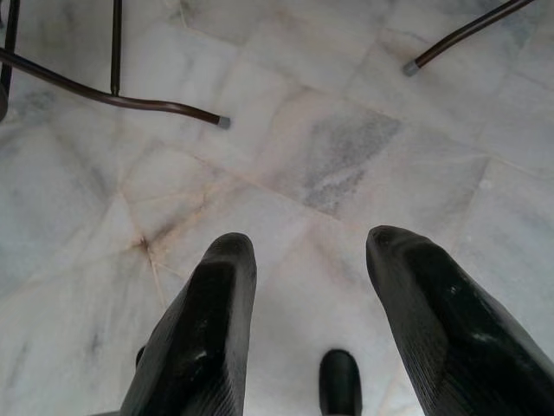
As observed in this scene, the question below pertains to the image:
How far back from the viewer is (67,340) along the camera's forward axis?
2.322ft

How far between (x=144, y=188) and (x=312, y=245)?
0.395m

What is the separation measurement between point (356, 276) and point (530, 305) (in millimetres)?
304

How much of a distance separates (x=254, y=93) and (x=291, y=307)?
0.482 meters

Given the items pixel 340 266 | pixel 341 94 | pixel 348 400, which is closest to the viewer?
pixel 348 400

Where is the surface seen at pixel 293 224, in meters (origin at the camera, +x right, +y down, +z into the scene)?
(0.031, 0.040, 0.708)

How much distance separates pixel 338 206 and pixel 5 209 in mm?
786

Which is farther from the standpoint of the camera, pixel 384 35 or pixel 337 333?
pixel 384 35

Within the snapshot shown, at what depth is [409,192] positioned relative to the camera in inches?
27.46

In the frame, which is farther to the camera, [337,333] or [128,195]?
[128,195]

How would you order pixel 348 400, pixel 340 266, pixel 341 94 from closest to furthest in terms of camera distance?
pixel 348 400 < pixel 340 266 < pixel 341 94

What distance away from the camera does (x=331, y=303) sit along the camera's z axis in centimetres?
65.4

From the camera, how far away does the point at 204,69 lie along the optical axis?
2.767 feet

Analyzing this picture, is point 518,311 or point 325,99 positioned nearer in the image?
point 518,311

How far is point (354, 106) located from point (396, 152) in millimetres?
141

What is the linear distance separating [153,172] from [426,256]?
2.571 feet

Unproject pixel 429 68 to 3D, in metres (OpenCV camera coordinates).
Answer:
(0.337, -0.306, 0.778)

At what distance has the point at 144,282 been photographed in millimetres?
716

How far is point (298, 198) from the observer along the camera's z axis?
72.2 cm

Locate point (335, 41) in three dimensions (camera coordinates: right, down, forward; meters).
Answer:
(0.135, -0.387, 0.825)

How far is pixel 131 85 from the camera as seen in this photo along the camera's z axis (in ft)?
2.834

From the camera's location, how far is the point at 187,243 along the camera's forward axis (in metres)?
0.726

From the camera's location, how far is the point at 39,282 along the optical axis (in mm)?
760
